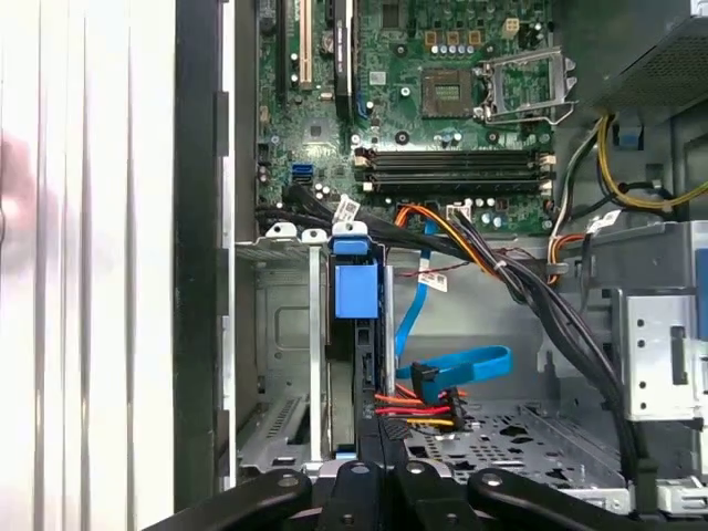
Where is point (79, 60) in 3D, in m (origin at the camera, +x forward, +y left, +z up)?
(0.389, 0.245, 0.190)

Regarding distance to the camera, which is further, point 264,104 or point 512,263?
point 264,104

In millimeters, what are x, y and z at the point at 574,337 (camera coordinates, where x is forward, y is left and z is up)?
(262, -134, -40)

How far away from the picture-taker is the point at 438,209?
1.147 feet

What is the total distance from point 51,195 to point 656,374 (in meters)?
0.46

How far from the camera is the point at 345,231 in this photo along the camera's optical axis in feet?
0.71

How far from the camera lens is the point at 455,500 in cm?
10.1

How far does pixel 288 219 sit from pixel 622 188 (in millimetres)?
284

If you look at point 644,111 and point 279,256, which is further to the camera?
point 644,111

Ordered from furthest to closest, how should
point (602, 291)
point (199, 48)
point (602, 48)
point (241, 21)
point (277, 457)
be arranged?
point (602, 291), point (241, 21), point (602, 48), point (277, 457), point (199, 48)

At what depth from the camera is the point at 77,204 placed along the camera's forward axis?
1.252 feet

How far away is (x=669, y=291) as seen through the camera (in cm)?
22.3

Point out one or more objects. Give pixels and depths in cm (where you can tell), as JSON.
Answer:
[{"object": "disk", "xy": [356, 366], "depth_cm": 22.2}, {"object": "blue data cable", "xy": [459, 366]}]

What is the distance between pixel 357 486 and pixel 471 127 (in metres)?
0.32

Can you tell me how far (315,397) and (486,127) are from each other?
26.7 cm

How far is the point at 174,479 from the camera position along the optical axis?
0.653 feet

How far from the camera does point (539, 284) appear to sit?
291 mm

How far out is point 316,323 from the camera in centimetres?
22.1
